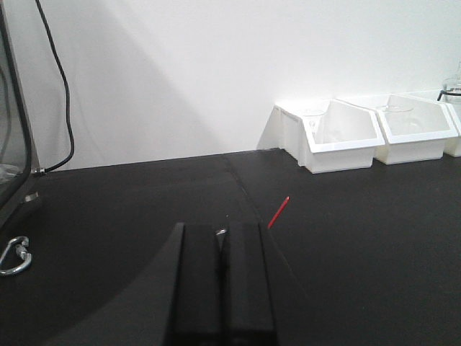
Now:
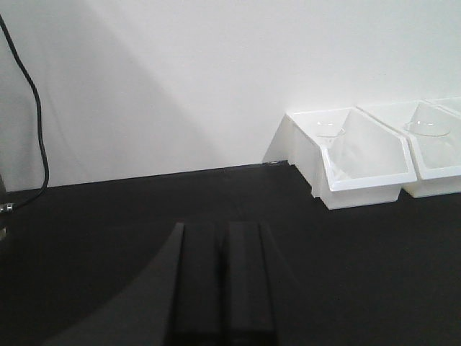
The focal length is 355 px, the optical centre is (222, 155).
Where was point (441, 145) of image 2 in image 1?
[409, 126]
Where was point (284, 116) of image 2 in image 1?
[274, 107]
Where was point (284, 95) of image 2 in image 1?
[272, 88]
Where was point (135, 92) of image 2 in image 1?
[147, 84]
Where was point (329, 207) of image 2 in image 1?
[313, 172]
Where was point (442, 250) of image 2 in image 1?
[407, 192]
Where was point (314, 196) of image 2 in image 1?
[300, 165]
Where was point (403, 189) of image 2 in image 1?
[375, 159]
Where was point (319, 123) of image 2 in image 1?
[304, 112]
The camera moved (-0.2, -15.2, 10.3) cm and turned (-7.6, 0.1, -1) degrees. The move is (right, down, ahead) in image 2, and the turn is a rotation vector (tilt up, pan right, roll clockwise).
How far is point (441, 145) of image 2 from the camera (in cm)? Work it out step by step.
In image 1: (409, 126)
Lens distortion: small
With the camera's turn undone = (409, 126) rotated by (7.6, -0.1, 1) degrees = (413, 81)
Parallax in y = 81 − 145 = -64 px
Pixels from centre = 81 − 155 = -74 px
Depth = (focal length × move down − pixels from centre × move ahead) ÷ parallax = (355 × (-15.2) − (-74) × 10.3) ÷ (-64) = (-5396 − (-762.2)) ÷ (-64) = -4633.8 ÷ (-64) = 72.4 cm
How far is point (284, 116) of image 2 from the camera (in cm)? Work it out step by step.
In image 1: (274, 107)
Lens distortion: small
With the camera's turn undone = (274, 107) rotated by (7.6, -0.1, 1) degrees = (276, 59)
Parallax in y = 59 − 116 = -57 px
Pixels from centre = 59 − 155 = -96 px
Depth = (focal length × move down − pixels from centre × move ahead) ÷ parallax = (355 × (-15.2) − (-96) × 10.3) ÷ (-57) = (-5396 − (-988.8)) ÷ (-57) = -4407.2 ÷ (-57) = 77.3 cm
